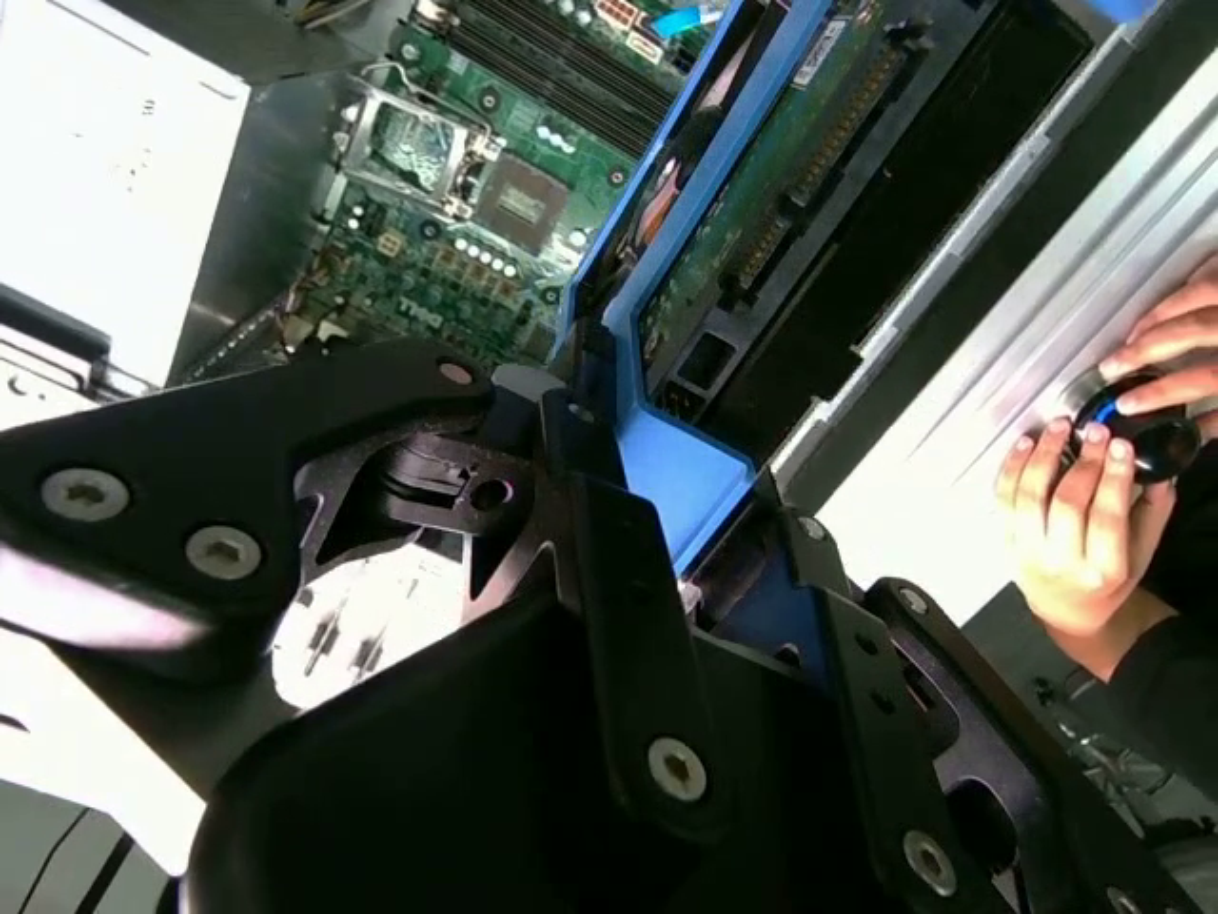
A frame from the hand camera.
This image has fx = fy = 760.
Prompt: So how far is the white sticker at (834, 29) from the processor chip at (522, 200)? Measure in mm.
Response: 290 mm

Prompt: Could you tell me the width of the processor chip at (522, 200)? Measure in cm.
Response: It measures about 4.2 cm.

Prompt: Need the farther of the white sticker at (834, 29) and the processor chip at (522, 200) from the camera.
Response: That's the processor chip.

